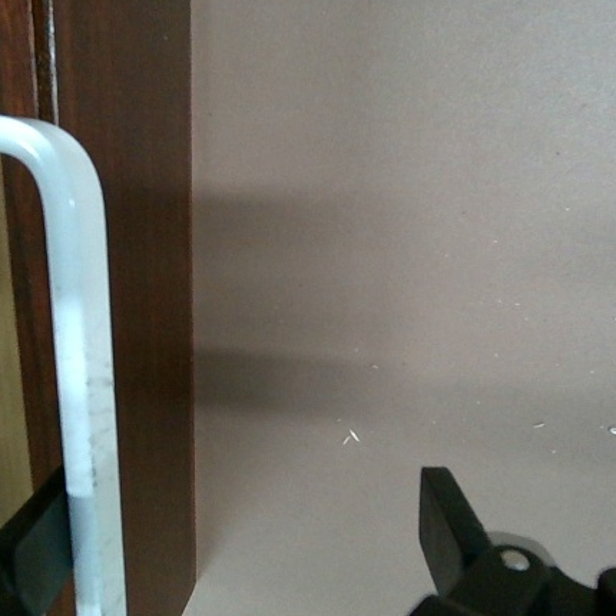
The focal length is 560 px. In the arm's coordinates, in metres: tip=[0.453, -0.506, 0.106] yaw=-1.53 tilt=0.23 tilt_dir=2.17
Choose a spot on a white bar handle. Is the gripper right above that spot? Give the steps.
White bar handle: at (83, 351)
Spot straight below the gripper: (316, 362)
Offset right in the image ~ -0.027 m
Offset up in the image ~ 0.057 m
Image right, in the arm's axes = (cos(yaw), sin(yaw)) = (cos(-1.53), sin(-1.53)) = (0.041, -0.999)
Image up, in the arm's axes = (-sin(yaw), cos(yaw)) = (0.999, 0.041)
Move = offset right * image right + offset up * image up = -0.027 * (0.041, -0.999) + 0.057 * (0.999, 0.041) = (0.056, 0.029) m
Target = tip + move = (0.453, -0.506) + (0.056, 0.029) = (0.509, -0.477) m
Distance to move = sqrt(0.056**2 + 0.029**2) = 0.063 m
Lined up (within 0.02 m)? 0.063 >= 0.02, so no
